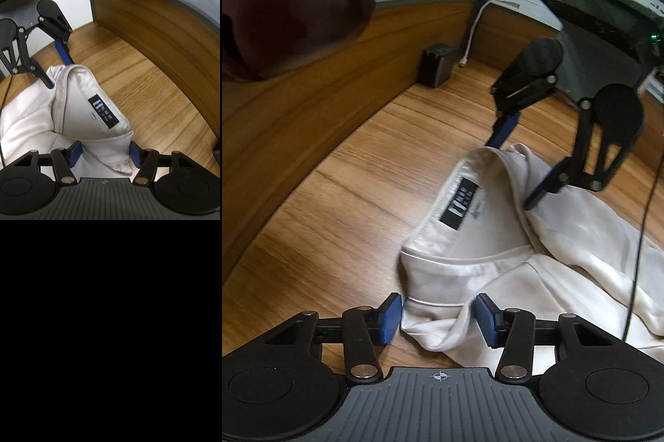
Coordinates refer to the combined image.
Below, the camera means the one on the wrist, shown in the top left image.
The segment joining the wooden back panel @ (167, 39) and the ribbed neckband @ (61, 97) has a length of 0.198m.
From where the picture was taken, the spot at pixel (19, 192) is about 0.035m away.
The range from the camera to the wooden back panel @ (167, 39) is 0.165m.
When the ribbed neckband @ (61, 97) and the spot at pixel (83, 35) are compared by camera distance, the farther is the spot at pixel (83, 35).
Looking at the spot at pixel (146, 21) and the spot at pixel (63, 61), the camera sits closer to the spot at pixel (146, 21).
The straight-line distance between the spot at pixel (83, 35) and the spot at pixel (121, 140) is 0.254m.
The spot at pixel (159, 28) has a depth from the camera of 0.163m.
